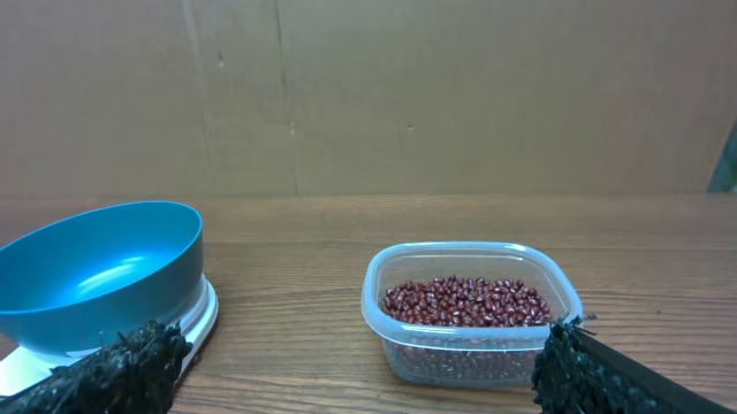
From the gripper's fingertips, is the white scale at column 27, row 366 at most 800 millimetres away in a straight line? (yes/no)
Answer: yes
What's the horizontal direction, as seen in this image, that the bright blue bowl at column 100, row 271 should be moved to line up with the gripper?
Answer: right
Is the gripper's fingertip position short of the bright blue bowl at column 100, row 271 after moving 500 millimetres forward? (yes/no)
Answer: no
